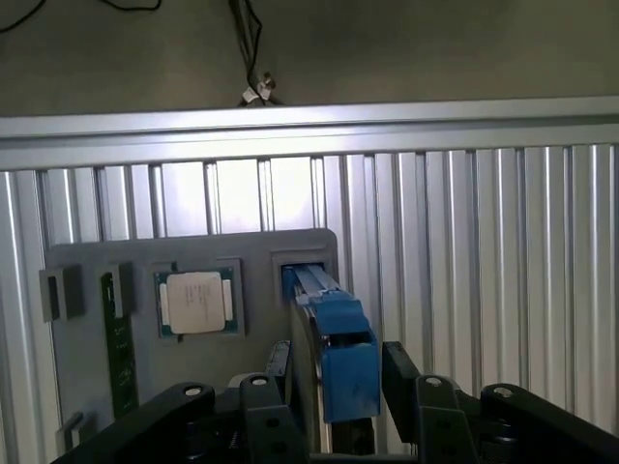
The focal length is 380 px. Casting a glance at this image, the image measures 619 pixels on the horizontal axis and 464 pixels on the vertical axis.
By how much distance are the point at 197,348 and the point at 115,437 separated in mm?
203

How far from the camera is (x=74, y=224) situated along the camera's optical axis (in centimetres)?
27.1

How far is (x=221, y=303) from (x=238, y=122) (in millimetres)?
130

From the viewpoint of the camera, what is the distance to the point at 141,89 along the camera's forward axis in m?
1.05

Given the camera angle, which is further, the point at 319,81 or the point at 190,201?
the point at 319,81

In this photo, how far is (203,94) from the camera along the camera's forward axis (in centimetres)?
106.6

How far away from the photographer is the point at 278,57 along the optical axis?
1067mm

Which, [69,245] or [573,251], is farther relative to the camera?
[573,251]

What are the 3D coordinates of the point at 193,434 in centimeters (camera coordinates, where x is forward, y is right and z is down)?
(9.7, -3.0, 5.1)

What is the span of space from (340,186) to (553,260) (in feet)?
0.59

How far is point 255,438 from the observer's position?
80 millimetres

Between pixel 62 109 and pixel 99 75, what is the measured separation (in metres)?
0.14

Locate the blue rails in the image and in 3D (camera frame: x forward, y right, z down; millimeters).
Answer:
[341,338], at (133, 12, 36)

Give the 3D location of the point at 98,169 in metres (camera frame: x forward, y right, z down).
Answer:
(0.272, -0.152, -0.048)

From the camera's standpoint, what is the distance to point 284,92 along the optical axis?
1.07m

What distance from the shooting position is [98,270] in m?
0.25

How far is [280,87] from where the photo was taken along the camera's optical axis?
1071 mm

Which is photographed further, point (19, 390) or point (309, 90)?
point (309, 90)
